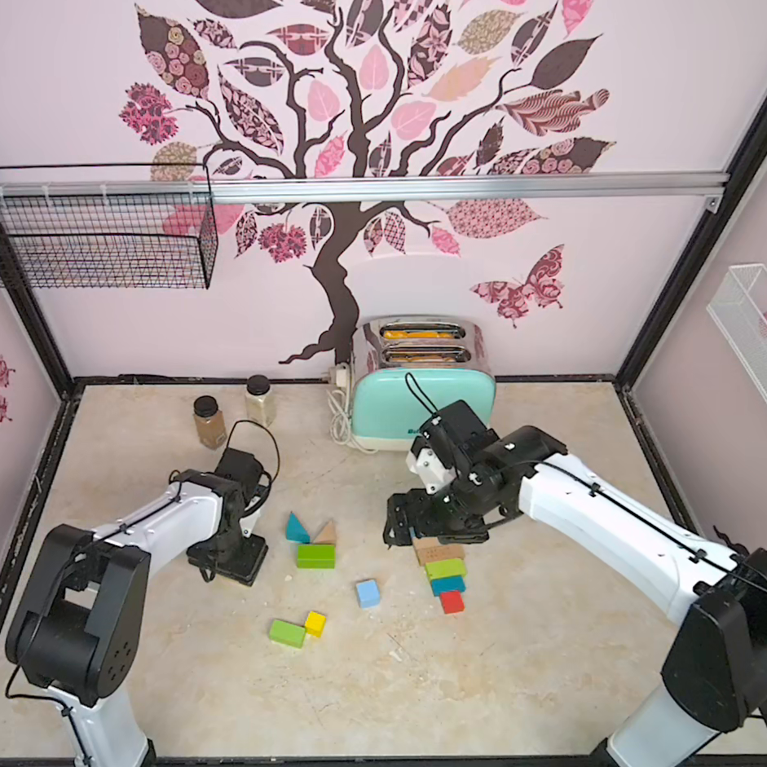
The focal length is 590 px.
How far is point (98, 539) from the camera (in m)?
0.528
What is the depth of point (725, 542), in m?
1.000
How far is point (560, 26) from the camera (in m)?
0.794
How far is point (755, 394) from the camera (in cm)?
84.6
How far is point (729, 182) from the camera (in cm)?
92.8
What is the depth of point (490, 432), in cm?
67.6
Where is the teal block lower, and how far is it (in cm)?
(439, 586), 94.5 cm
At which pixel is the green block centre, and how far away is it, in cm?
(292, 635), 88.6 cm
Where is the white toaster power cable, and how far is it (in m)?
(338, 392), 1.101 m
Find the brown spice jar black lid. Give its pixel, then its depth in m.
(212, 428), 1.081 m
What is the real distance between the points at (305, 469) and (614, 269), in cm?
68.3
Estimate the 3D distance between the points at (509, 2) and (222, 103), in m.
0.409
